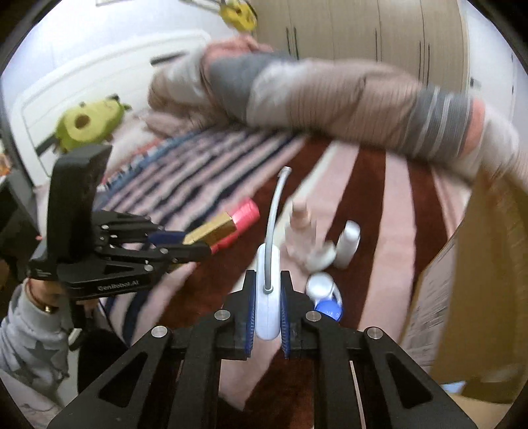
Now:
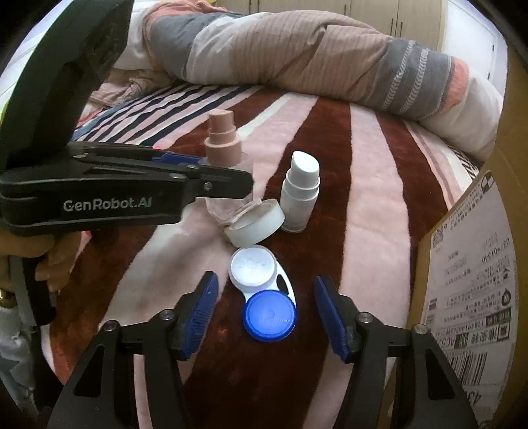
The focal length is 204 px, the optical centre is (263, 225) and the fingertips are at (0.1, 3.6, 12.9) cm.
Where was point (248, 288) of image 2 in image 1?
[316, 298]
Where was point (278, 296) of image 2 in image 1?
[333, 303]
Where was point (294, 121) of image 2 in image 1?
[342, 175]
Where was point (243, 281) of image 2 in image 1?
[314, 294]
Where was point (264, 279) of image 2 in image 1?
[326, 294]
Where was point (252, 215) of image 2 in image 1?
[318, 254]
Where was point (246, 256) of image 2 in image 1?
[316, 280]
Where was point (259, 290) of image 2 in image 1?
[323, 300]
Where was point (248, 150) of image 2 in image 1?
[312, 206]
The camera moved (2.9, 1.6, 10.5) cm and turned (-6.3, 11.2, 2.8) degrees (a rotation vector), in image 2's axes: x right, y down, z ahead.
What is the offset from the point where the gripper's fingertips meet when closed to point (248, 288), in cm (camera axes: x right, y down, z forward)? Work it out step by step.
Match in image 1: (316, 298)
Lens distortion: too large to triangulate
Estimated depth ~ 11.7 cm
Right of the camera ~ -0.9 cm
Down from the camera ~ 3.8 cm
Offset = (right, down, depth) - fingertips = (-0.9, 3.8, 11.7) - (0.1, 3.6, 12.9) = (-1.0, 0.2, -1.2) cm
Would the fingertips close on that exact spot? yes
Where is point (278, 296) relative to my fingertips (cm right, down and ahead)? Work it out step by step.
Match in image 1: (333, 303)
Lens distortion: too large to triangulate
Estimated depth ~ 11.2 cm
Right of the camera ~ 0.9 cm
Down from the camera ~ 4.1 cm
Offset = (right, down, depth) - fingertips = (0.9, 4.1, 11.2) - (0.1, 3.6, 12.9) = (0.8, 0.5, -1.7) cm
Would the fingertips close on that exact spot? yes
